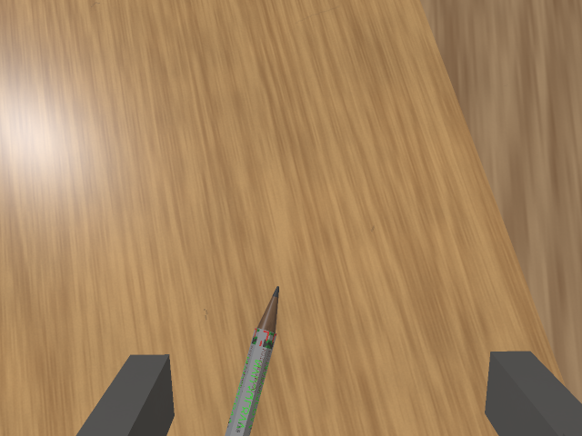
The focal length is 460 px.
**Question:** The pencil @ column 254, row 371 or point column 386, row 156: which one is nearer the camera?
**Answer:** Going with the pencil @ column 254, row 371.

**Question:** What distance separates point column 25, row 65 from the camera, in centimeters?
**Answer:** It's roughly 23 centimeters from the lens.

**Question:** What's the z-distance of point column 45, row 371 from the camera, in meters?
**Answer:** I'd say 0.19 meters.

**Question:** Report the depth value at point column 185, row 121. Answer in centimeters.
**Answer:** About 23 centimeters.

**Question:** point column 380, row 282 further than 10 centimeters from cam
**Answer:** yes

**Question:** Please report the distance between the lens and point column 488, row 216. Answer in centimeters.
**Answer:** About 21 centimeters.

